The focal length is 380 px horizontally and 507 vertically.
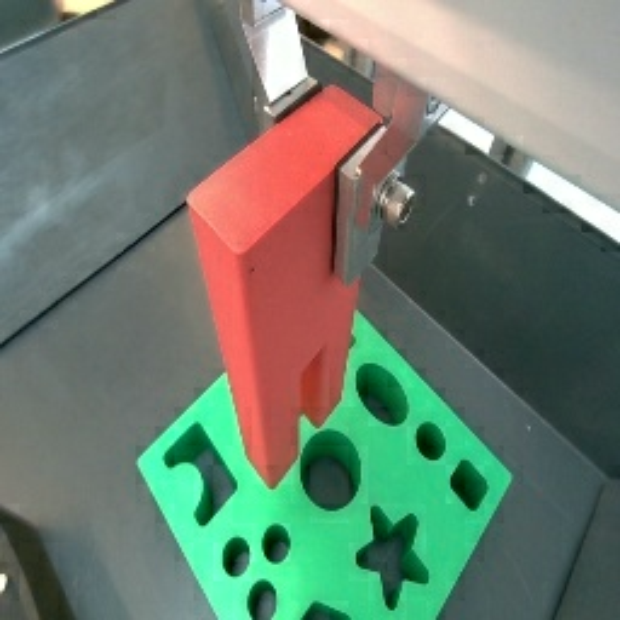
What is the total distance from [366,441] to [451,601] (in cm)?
12.4

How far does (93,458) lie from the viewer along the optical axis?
0.37 m

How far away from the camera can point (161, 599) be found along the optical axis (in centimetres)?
32.0

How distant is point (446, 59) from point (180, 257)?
459 millimetres

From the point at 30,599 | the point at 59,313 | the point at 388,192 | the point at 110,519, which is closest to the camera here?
the point at 388,192

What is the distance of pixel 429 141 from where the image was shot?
1.269ft

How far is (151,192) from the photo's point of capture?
0.51 m

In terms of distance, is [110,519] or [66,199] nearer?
[110,519]

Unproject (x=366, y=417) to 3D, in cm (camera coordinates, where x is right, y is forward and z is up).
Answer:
(5.8, 34.2, -7.3)

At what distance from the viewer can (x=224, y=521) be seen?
0.30 m

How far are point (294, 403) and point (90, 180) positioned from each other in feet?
1.35

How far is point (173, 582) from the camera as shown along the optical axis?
0.33 meters

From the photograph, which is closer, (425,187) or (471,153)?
(471,153)

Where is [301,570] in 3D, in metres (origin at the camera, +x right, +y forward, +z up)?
(-0.001, 0.287, -0.150)

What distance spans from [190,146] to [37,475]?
1.169 feet

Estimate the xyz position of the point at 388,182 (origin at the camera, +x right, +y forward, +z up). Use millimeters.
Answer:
(25, 112, 28)

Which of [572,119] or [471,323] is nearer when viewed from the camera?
[572,119]

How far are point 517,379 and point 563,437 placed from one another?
0.198 feet

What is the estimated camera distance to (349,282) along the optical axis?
5.37 inches

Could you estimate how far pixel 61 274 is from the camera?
17.88 inches

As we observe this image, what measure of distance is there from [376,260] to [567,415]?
0.24m

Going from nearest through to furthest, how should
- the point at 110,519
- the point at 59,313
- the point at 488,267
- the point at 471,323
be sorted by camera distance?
the point at 110,519, the point at 488,267, the point at 471,323, the point at 59,313

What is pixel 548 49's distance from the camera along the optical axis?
0.197ft
